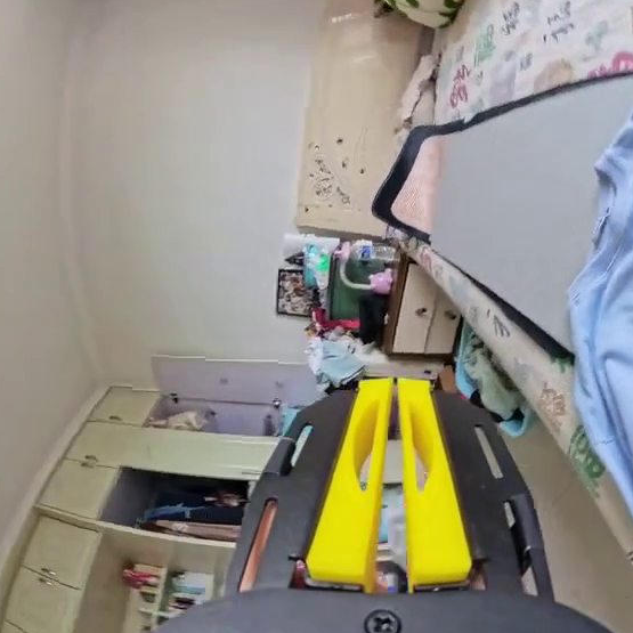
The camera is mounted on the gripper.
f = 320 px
I'd like to know which is nearer the camera: pixel x=265, y=334 or pixel x=601, y=281. pixel x=601, y=281
which is nearer, pixel x=324, y=311 or pixel x=536, y=99 pixel x=536, y=99
Can you tell how far pixel x=138, y=359 is from the camera, in feet? No need to be exact. Spell it out. ten feet
In this picture, how far from the camera is pixel x=447, y=188, in feet? No need to be exact. Spell it out. four feet
Could you estimate how far pixel x=131, y=319 is from the camera, in feet? No need to be exact. Spell it out. nine feet
How far is pixel x=536, y=99 away from pixel x=324, y=311, in feet? No need to be exact. Spell it out. six feet
How far is it from pixel x=138, y=359 over to pixel x=601, y=281, in feet? No need to be exact. Spell it out. eleven feet
How much distance lies between pixel x=131, y=319 and pixel x=447, y=188, point to point, in feet? No need to be exact. Spell it out. nine feet
